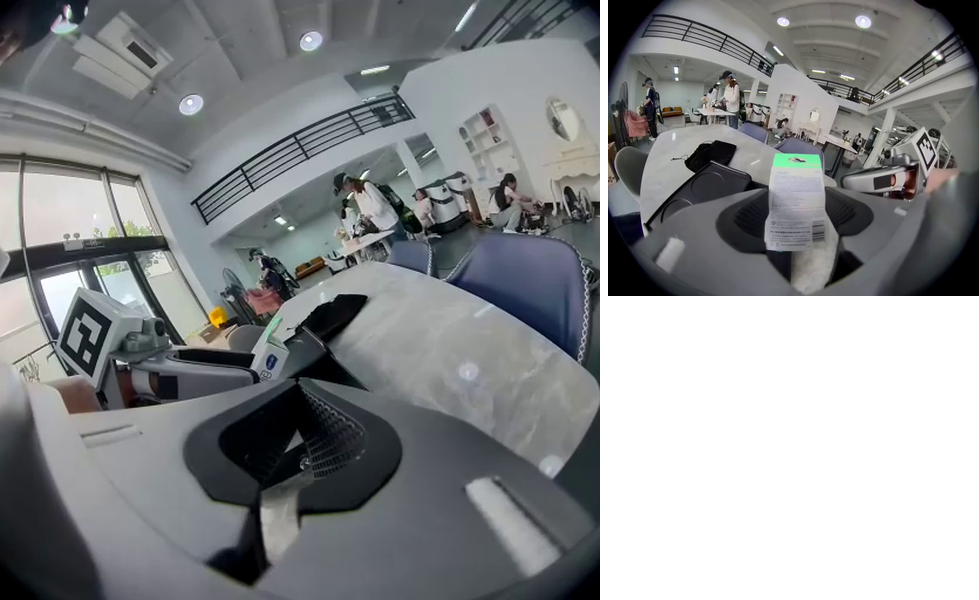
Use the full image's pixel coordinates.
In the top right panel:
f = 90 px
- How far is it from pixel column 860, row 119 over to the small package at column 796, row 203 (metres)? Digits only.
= 5.56
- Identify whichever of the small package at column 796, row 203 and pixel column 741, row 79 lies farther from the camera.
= pixel column 741, row 79
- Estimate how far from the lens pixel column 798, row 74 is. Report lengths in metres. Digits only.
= 3.35
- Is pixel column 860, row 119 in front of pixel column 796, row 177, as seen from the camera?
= no
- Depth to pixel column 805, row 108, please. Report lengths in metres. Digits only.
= 3.62
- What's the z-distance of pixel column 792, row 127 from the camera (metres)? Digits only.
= 3.87
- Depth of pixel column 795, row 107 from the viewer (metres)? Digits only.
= 3.71
